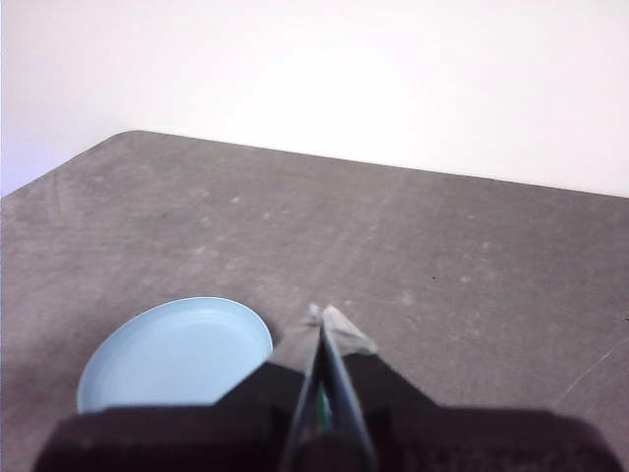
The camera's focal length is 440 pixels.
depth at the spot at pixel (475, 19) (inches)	25.6
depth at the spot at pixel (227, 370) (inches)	19.2
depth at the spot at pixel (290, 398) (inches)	3.2
